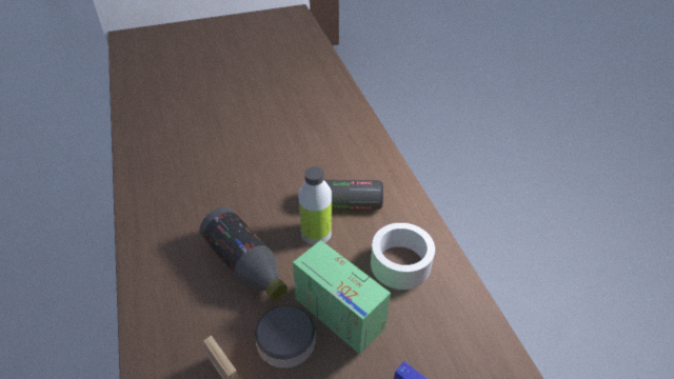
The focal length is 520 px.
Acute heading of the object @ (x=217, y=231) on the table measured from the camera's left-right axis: 50°
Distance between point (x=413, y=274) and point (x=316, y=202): 186 mm
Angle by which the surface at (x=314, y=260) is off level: 0°
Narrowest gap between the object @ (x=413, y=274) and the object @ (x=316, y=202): 81 mm
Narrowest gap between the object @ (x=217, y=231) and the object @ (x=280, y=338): 16 mm
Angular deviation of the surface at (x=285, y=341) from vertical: 90°
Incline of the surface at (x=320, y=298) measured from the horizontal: 90°
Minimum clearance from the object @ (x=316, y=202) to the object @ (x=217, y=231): 72 mm
